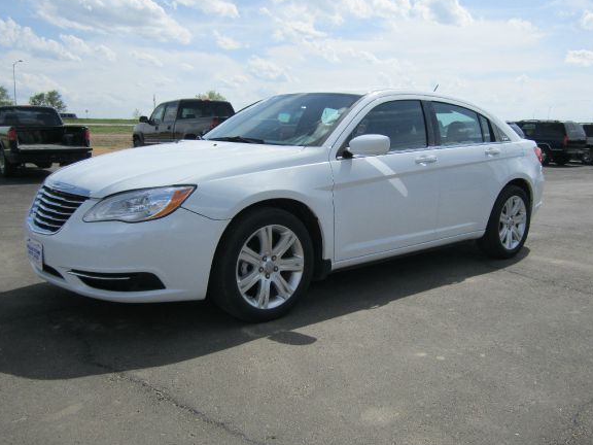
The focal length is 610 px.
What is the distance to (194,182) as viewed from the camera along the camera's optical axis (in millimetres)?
3882

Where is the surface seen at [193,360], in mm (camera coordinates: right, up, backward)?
(-615, -818, -3649)

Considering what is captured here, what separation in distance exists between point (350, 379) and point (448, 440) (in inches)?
29.2

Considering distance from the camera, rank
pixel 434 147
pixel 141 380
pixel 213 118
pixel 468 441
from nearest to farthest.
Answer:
pixel 468 441, pixel 141 380, pixel 434 147, pixel 213 118

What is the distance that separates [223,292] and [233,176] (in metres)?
0.76

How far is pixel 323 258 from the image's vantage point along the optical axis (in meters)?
4.55

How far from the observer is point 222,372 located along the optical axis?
3.48 m

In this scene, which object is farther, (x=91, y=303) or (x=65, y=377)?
(x=91, y=303)

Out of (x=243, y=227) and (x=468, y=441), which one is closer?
(x=468, y=441)

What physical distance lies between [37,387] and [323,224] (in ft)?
7.09

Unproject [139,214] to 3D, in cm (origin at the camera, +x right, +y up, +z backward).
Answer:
(-96, 5, -376)

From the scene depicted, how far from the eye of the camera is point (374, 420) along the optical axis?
2.96m

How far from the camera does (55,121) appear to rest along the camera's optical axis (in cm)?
1592

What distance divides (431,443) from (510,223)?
3.96 metres

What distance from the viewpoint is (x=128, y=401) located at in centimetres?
311

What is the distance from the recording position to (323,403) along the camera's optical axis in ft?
10.3

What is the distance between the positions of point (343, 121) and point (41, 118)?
13199 millimetres

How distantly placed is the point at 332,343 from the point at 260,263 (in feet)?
2.41

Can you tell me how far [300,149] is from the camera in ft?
14.7

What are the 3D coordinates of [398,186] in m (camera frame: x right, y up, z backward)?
(0.83, 0.29, -4.95)

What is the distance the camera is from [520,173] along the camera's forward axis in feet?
20.2

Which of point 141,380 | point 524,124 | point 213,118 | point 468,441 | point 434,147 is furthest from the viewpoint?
point 524,124

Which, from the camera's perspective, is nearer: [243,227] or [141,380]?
[141,380]
